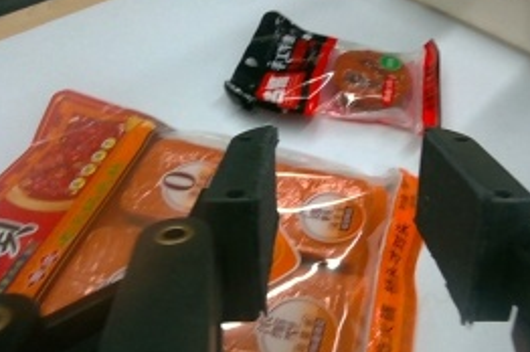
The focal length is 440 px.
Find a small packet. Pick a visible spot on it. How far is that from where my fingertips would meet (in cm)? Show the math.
Where the fingertips would meet: at (341, 161), depth ≈ 10.8 cm
Small packet: at (310, 73), depth ≈ 33.1 cm
Forward = object depth - fingertip depth = 33.1 - 10.8 = 22.3 cm
Right of the fingertips ≈ -1.3 cm
Down from the fingertips ≈ -7.6 cm
Distance = sqrt(forward^2 + right^2 + down^2) = sqrt(22.3^2 + (-1.3)^2 + (-7.6)^2) = 23.6 cm
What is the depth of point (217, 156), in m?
0.263
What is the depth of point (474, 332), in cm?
22.3
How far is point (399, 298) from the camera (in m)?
0.224
